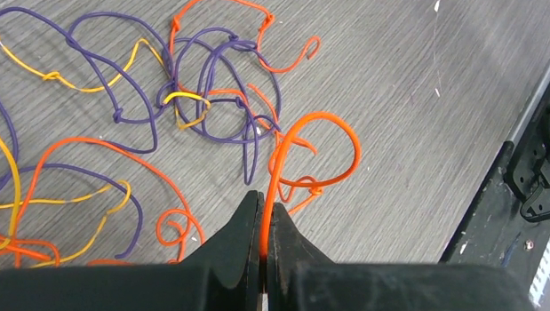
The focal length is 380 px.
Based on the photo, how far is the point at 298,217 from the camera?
26.4 centimetres

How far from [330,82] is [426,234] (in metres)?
0.152

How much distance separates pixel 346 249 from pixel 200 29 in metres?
0.183

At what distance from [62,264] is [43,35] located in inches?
4.75

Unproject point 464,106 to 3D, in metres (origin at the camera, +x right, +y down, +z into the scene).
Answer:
(0.179, -0.047, 0.364)

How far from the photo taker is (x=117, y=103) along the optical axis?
0.711ft

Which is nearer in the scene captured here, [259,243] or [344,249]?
[259,243]

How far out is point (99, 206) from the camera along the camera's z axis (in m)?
0.206

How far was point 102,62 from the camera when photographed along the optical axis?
8.49 inches

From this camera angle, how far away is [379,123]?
30.9 centimetres

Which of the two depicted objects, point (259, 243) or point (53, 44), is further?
point (53, 44)

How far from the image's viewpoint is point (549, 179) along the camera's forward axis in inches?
15.35

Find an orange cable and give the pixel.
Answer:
[337, 123]

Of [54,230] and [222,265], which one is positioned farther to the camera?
[54,230]

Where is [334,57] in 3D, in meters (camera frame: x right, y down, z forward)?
(0.046, -0.075, 0.295)

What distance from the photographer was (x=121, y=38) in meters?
0.221

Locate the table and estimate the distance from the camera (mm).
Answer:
[447,70], 357 mm

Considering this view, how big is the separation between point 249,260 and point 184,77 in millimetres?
177

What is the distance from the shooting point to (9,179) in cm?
18.9
